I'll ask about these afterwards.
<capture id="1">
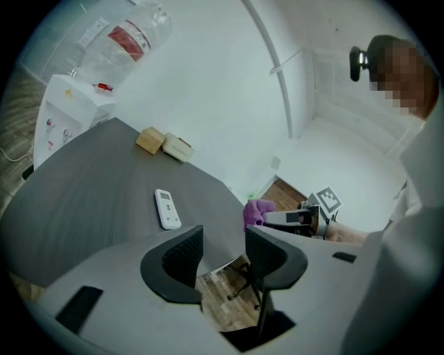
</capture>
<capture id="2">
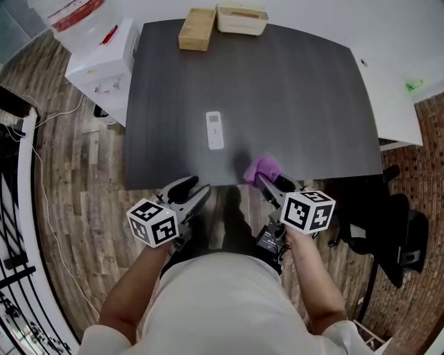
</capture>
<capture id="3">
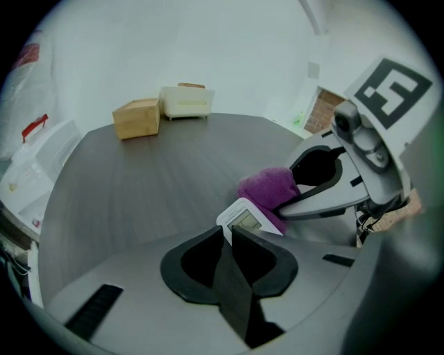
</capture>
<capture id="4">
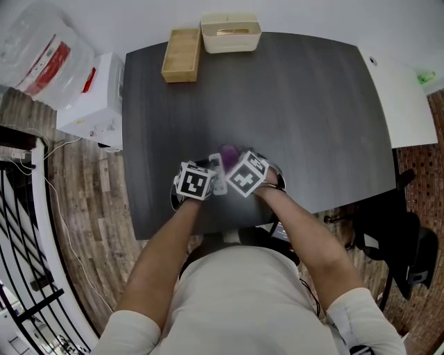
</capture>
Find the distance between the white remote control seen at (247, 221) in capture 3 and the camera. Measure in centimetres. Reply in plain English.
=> The scene depth at the white remote control seen at (247, 221) in capture 3 is 11.5 cm.
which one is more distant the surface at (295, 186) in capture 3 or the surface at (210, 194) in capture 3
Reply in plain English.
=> Checking the surface at (295, 186) in capture 3 against the surface at (210, 194) in capture 3, the farther from the camera turns out to be the surface at (210, 194) in capture 3.
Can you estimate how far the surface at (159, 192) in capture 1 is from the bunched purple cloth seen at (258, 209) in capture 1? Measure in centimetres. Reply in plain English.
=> The actual distance between the bunched purple cloth seen at (258, 209) in capture 1 and the surface at (159, 192) in capture 1 is close to 27.3 cm.
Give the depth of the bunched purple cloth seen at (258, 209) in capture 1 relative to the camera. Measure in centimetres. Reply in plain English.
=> The z-distance from the camera to the bunched purple cloth seen at (258, 209) in capture 1 is 21.5 cm.
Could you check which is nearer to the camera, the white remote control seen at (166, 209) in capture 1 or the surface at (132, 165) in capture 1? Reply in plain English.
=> In the depth comparison of the white remote control seen at (166, 209) in capture 1 and the surface at (132, 165) in capture 1, the closer one is the white remote control seen at (166, 209) in capture 1.
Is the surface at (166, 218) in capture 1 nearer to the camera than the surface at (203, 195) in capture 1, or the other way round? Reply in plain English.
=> Measured from the camera, the closer of the surface at (203, 195) in capture 1 and the surface at (166, 218) in capture 1 is the surface at (166, 218) in capture 1.
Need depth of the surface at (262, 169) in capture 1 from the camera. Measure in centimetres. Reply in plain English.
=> The z-distance from the camera to the surface at (262, 169) in capture 1 is 164.2 cm.
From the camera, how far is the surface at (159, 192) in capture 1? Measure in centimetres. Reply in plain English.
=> The range from the camera to the surface at (159, 192) in capture 1 is 28.0 cm.
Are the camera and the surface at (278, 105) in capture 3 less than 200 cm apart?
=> Yes
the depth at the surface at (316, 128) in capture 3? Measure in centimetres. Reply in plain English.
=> The estimated depth of the surface at (316, 128) in capture 3 from the camera is 113.0 cm.
